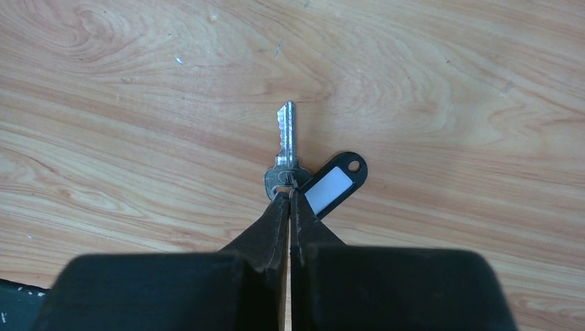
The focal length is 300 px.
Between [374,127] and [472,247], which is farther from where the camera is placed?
[472,247]

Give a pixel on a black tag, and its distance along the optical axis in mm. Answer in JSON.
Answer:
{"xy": [334, 183], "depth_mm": 152}

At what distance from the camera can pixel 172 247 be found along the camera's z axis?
6.84 inches

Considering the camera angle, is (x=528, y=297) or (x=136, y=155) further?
(x=528, y=297)

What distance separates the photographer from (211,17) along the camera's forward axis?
0.424 ft

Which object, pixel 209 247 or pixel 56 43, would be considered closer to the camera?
pixel 56 43

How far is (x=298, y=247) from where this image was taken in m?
0.08

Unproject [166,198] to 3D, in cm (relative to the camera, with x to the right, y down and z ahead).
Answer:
(-6.7, 1.9, 16.2)

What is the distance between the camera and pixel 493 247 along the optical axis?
17.0 cm

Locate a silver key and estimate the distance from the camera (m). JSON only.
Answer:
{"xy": [285, 146], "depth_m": 0.148}

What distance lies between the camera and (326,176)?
5.92 inches

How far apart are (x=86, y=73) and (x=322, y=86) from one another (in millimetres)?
112

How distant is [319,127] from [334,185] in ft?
0.10

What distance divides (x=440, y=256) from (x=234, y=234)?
14.8 cm

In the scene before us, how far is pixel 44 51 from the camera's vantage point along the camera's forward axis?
13.5 cm

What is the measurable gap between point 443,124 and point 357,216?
0.07 meters

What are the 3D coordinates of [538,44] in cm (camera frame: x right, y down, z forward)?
(11.1, -5.3, 13.1)

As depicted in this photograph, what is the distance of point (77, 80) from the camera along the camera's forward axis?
140 millimetres

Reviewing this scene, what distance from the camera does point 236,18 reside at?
0.424 feet
